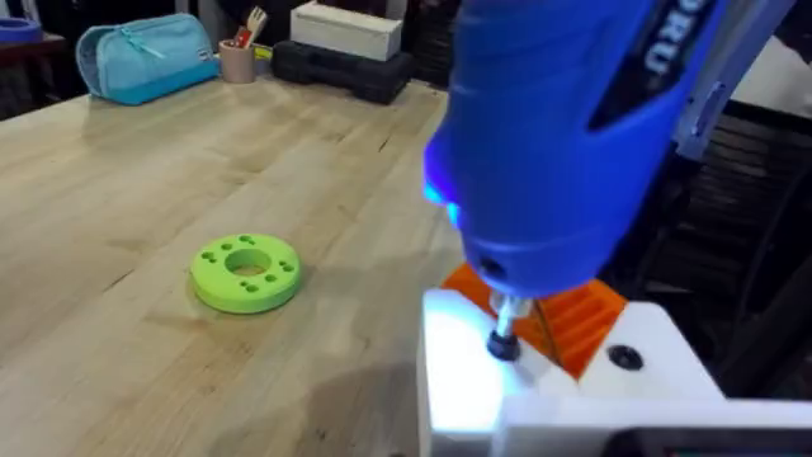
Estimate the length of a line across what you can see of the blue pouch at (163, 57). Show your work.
Actual size: about 18.8 cm
Endpoints: (79, 71), (211, 50)
Size in pixels = sqrt((211 - 79)^2 + (71 - 50)^2) = 134 px
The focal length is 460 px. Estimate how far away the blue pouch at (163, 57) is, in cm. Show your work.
Distance = focal length * actual size / size in pixels = 460 * 18.8 / 134 = 64.5 cm
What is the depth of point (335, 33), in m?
0.808
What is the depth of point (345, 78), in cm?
80.8
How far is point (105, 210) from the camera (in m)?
0.444
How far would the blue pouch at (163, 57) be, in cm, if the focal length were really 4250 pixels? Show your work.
Distance = focal length * actual size / size in pixels = 4250 * 18.8 / 134 = 596.3 cm
